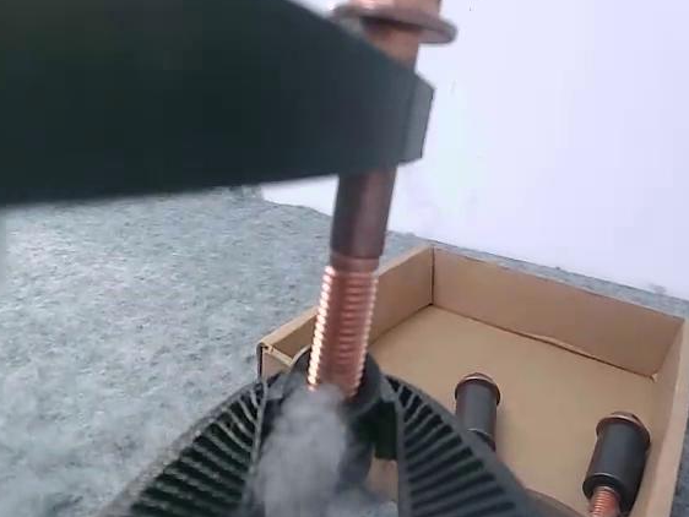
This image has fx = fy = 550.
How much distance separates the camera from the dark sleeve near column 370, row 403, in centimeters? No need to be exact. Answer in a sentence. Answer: The dark sleeve near column 370, row 403 is at a depth of 10 cm.
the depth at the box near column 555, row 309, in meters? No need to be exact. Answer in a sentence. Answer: The camera sees the box near column 555, row 309 at a depth of 0.30 m.
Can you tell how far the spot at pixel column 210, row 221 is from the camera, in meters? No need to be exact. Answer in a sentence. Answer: The distance between the lens and the spot at pixel column 210, row 221 is 0.47 m.
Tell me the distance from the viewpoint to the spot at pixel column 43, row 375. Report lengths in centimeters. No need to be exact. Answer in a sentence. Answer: Looking through the camera, the spot at pixel column 43, row 375 is about 26 cm away.
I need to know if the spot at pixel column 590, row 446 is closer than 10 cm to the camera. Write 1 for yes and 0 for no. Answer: 0
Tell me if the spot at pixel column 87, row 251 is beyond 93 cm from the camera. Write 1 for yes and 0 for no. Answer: 0
